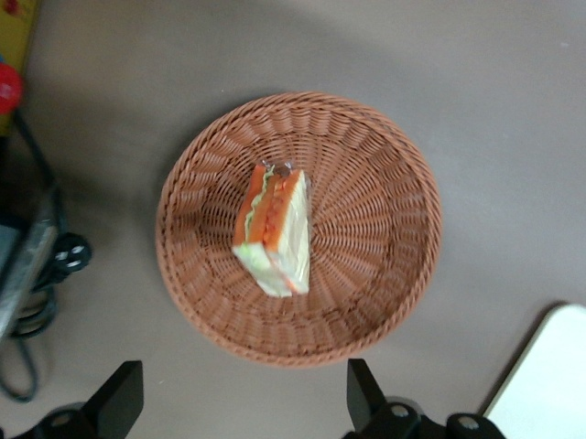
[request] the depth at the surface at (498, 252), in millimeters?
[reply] 449
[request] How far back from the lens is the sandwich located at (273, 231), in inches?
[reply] 11.3
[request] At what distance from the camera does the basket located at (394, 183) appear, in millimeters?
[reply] 387
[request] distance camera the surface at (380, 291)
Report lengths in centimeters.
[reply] 41.4
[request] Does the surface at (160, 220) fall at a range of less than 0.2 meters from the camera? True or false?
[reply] False.
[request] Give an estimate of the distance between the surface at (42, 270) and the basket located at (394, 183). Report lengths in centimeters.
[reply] 38.2
